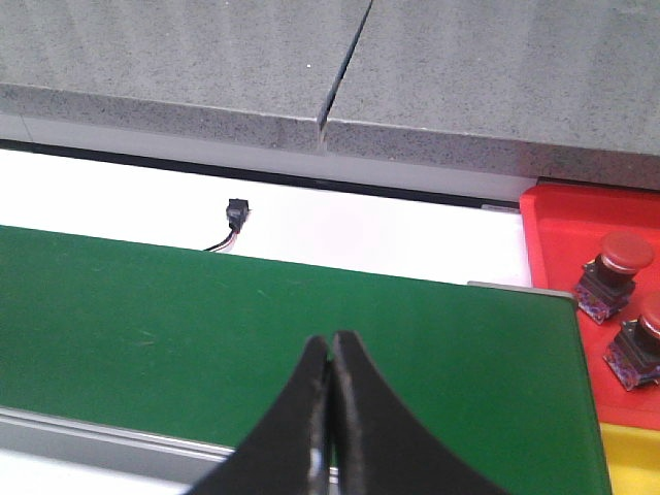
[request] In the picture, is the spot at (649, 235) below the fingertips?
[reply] No.
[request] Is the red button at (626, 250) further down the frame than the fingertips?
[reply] No.
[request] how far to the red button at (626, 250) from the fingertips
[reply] About 14.2 inches from the red button at (626, 250).
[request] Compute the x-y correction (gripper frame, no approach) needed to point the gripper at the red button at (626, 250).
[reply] You'd move 8.9 inches right and 3.1 inches down.
